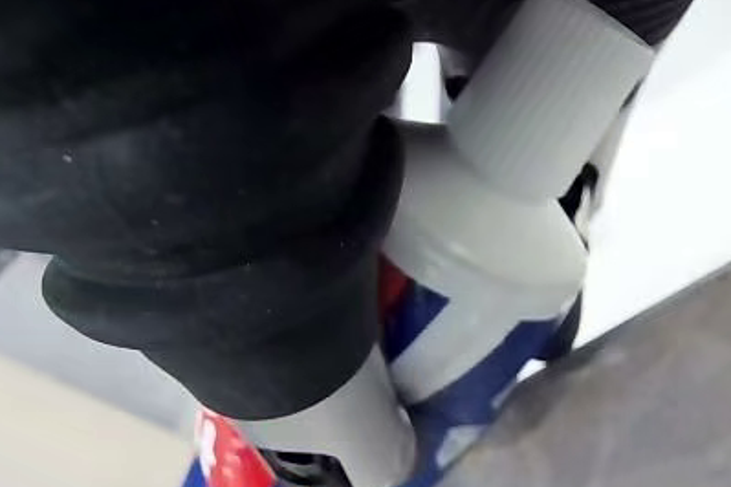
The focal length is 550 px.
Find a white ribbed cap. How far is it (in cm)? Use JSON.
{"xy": [546, 92], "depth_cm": 8.4}
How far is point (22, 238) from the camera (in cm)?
5.8
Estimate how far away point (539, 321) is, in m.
0.099
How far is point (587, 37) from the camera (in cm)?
8.2
